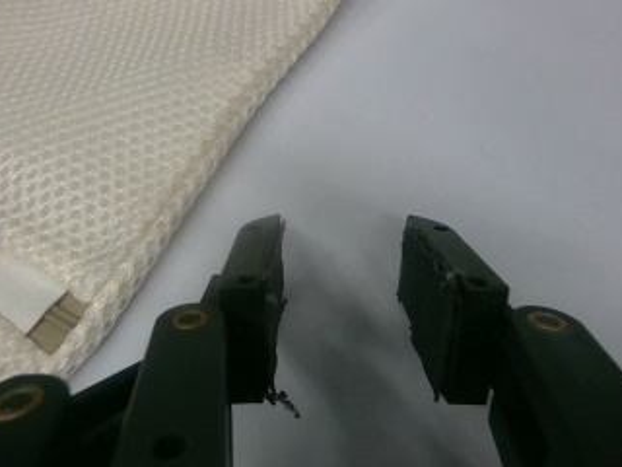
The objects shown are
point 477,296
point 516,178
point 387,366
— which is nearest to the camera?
point 477,296

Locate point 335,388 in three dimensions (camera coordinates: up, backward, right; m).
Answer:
(-0.039, -0.108, 0.006)

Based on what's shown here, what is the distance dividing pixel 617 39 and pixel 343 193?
0.397ft

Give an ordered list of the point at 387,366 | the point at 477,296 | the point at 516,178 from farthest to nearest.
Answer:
the point at 516,178 → the point at 387,366 → the point at 477,296

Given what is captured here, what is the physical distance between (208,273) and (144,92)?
0.07m

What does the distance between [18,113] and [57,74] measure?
2.1cm

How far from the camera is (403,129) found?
0.14 meters

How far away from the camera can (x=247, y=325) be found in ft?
0.24

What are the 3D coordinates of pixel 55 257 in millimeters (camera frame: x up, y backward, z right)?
(-7, -115, -71)

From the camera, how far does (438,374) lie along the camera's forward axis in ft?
0.24

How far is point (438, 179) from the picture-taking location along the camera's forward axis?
129mm

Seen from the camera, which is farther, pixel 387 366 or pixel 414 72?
pixel 414 72

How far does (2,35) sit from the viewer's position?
0.16 m

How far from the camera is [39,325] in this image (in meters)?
0.11

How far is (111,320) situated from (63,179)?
0.147ft

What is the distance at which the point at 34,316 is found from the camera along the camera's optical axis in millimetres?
111

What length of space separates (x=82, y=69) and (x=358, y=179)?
105 mm

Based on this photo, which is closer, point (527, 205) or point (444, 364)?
point (444, 364)

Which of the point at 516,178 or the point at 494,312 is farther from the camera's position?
the point at 516,178

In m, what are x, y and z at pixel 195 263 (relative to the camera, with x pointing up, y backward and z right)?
(-0.009, -0.122, -0.034)

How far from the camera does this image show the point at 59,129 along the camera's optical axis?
133mm

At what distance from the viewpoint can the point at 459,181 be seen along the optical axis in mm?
129

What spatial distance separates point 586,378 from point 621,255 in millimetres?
86
